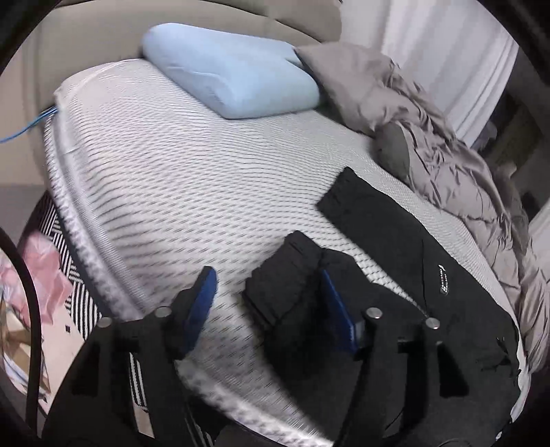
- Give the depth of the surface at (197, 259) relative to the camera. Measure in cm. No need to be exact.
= 17
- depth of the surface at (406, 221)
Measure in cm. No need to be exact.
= 30
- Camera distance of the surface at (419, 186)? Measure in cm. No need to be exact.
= 46
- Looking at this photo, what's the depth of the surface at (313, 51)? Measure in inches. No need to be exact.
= 17
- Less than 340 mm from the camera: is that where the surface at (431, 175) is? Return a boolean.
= false
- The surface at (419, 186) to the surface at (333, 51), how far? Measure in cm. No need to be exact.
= 44
